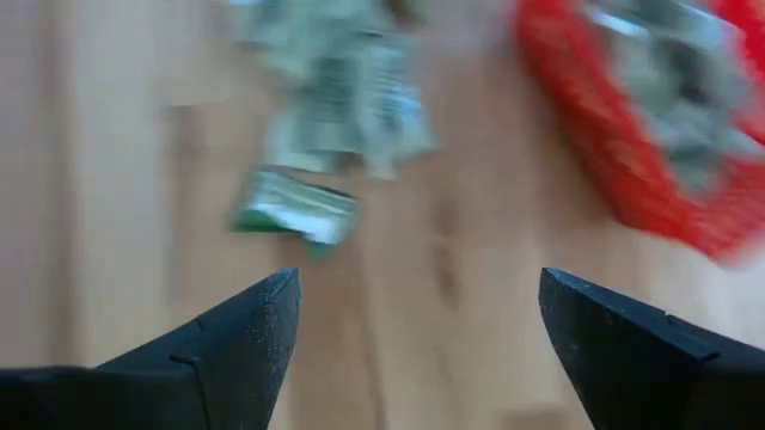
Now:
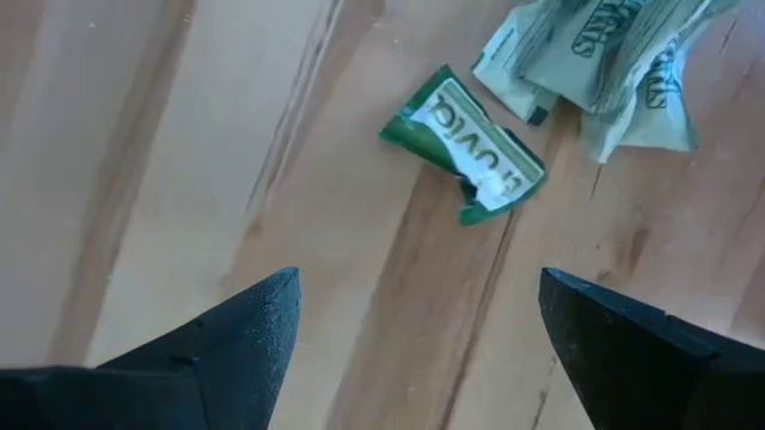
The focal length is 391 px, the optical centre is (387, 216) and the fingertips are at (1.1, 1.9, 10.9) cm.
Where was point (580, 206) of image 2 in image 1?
[397, 211]
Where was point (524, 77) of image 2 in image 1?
[309, 149]
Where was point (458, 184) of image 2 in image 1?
[304, 237]
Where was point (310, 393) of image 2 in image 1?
out of view
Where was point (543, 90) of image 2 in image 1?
[325, 152]
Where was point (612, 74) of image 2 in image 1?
[359, 125]
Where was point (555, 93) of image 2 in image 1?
[333, 151]
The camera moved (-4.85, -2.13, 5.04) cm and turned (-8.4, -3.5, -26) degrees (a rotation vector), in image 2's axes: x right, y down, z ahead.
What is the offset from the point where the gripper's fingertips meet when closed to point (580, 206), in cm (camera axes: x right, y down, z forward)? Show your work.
Same point in image 1: (397, 211)
Lens distortion: small
Without the rotation = (397, 211) rotated by (8.4, 3.5, 26) degrees = (435, 165)
Disparity in x = 435 - 580 = -145 px
Pixels from centre = 435 - 387 = 48 px
Depth = (focal length · move right - pixels from centre · move ahead) / disparity = (391 · (-4.85) - 48 · 5.04) / (-145) = (-1896.35 - 241.92) / (-145) = -2138.27 / (-145) = 14.7 cm
Right of the camera = (x - centre x) · depth / focal length = (580 - 387) · 14.7 / 391 = 7.3 cm
Down from the camera = (y - centre y) · depth / focal length = (206 - 216) · 14.7 / 391 = -0.4 cm
Offset = (right, down, depth) - fingertips = (7.3, -0.4, 14.7) - (1.1, 1.9, 10.9) = (6.2, -2.3, 3.8) cm
Would the fingertips close on that exact spot? no
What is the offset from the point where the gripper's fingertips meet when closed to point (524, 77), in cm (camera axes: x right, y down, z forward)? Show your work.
Same point in image 1: (309, 149)
Lens distortion: small
Without the rotation = (309, 149) rotated by (8.4, 3.5, 26) degrees = (382, 67)
Disparity in x = 382 - 524 = -142 px
Pixels from centre = 382 - 387 = -5 px
Depth = (focal length · move right - pixels from centre · move ahead) / disparity = (391 · (-4.85) - (-5) · 5.04) / (-142) = (-1896.35 - (-25.2)) / (-142) = -1871.15 / (-142) = 13.2 cm
Right of the camera = (x - centre x) · depth / focal length = (524 - 387) · 13.2 / 391 = 4.6 cm
Down from the camera = (y - centre y) · depth / focal length = (77 - 216) · 13.2 / 391 = -4.7 cm
Offset = (right, down, depth) - fingertips = (4.6, -4.7, 13.2) - (1.1, 1.9, 10.9) = (3.5, -6.6, 2.3) cm
Would the fingertips close on that exact spot? no
